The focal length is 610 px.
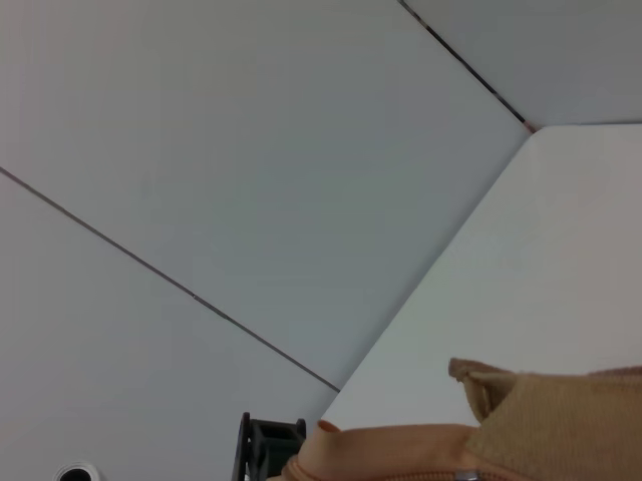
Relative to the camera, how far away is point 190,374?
70.3 centimetres

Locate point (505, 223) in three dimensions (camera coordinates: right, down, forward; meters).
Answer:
(0.193, -0.020, 0.664)

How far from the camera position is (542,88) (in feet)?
2.172

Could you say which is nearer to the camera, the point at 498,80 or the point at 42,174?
the point at 42,174

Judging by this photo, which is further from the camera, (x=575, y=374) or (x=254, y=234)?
(x=254, y=234)

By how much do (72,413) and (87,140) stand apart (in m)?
0.298

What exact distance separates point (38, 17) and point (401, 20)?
382 mm

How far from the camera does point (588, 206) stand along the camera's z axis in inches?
22.61

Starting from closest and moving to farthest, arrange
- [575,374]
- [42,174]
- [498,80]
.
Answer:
1. [575,374]
2. [42,174]
3. [498,80]

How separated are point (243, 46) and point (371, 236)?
0.261m

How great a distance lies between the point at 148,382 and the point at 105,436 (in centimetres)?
7.5

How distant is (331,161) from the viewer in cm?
70.4

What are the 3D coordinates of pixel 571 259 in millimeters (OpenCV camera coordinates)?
(218, 15, 548)

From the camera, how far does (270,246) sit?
27.65 inches

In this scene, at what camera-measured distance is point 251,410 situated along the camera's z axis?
2.395ft

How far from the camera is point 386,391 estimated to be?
2.116 ft

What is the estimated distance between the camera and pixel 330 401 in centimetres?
75.5

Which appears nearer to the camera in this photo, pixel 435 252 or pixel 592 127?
pixel 592 127

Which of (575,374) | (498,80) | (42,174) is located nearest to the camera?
(575,374)

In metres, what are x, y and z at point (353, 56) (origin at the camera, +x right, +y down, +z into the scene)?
(0.029, -0.211, 0.691)

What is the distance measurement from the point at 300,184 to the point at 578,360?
1.168 feet

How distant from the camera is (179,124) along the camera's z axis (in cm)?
65.4

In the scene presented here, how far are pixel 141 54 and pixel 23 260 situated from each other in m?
0.246
